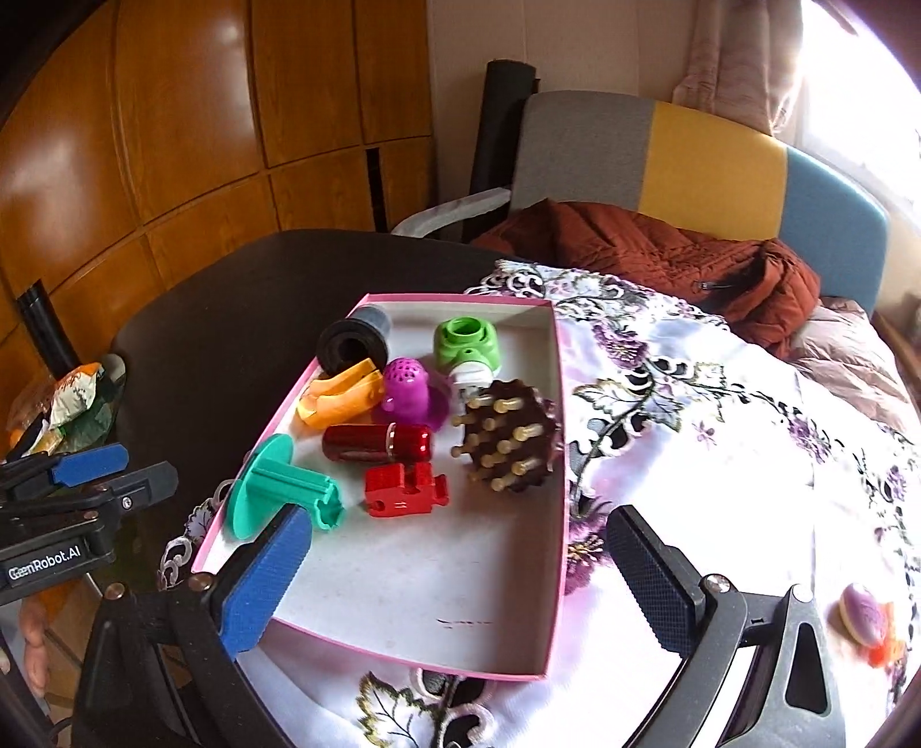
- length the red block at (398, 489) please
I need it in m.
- It's 0.046 meters long.
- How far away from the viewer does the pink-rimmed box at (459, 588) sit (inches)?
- Approximately 6.5 inches.
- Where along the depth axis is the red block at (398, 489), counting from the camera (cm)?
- Roughly 17.9 centimeters.
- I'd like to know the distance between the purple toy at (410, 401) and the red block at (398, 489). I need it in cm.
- Around 7.2 centimeters, point to point.
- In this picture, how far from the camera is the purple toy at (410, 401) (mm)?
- Depth: 234 millimeters.
